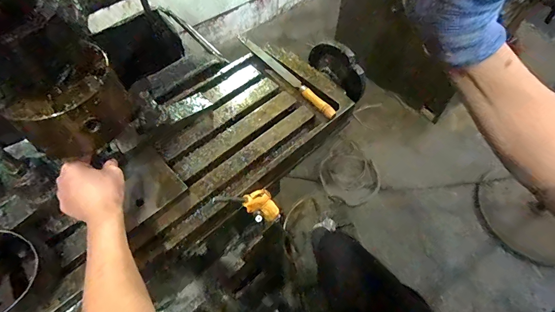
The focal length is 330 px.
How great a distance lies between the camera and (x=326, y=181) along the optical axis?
151.3 centimetres

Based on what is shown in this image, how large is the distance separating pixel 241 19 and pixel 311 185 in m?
1.227

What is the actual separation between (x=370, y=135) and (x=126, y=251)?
1.362 metres

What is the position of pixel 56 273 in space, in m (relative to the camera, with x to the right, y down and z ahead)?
(-0.299, 0.159, 0.443)

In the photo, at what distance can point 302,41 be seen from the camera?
243.9 cm

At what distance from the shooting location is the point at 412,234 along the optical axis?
1.449 metres

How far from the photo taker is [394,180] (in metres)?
1.541

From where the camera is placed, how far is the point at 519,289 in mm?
1275

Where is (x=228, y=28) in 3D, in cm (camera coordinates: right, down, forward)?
(-30.3, -79.2, 204.6)

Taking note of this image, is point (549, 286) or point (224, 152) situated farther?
point (549, 286)

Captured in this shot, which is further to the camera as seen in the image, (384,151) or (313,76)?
(384,151)

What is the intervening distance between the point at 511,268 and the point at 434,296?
1.100 ft

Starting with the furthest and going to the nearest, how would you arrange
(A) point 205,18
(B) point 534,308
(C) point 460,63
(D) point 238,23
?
(D) point 238,23 > (A) point 205,18 > (B) point 534,308 > (C) point 460,63

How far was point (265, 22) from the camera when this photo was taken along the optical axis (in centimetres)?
227.1

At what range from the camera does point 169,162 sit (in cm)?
52.5

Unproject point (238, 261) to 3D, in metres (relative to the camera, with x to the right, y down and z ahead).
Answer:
(-0.076, 0.202, 0.632)

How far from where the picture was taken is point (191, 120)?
1.881 ft

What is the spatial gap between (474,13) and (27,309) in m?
0.567

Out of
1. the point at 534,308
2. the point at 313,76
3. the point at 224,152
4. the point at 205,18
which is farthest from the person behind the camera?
the point at 205,18

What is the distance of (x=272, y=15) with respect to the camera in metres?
2.225

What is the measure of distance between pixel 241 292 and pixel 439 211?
1191mm

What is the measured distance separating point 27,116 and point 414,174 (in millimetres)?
1503

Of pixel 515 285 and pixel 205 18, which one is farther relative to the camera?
pixel 205 18
